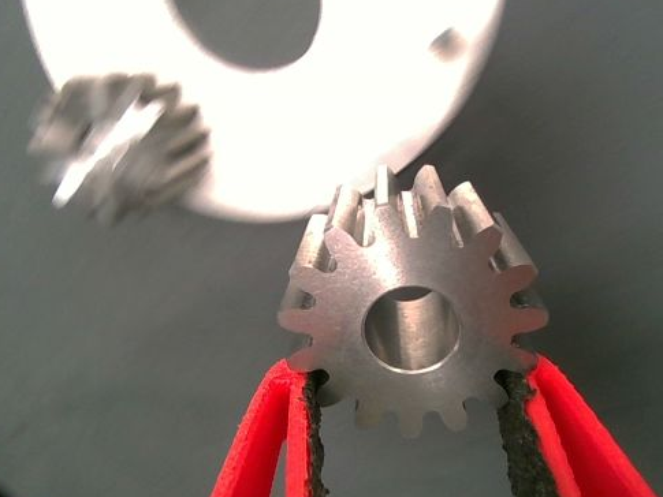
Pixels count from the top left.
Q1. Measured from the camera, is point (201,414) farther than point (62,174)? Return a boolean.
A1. True

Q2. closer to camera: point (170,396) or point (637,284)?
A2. The nearer one is point (637,284).

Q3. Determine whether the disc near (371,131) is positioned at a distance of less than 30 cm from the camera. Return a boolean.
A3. True

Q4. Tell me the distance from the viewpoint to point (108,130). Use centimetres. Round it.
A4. It's roughly 14 cm from the lens.

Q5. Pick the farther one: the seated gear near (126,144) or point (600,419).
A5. The farther one is point (600,419).

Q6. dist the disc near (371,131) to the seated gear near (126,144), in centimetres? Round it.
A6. About 7 cm apart.

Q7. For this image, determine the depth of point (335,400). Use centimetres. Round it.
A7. Roughly 9 cm.

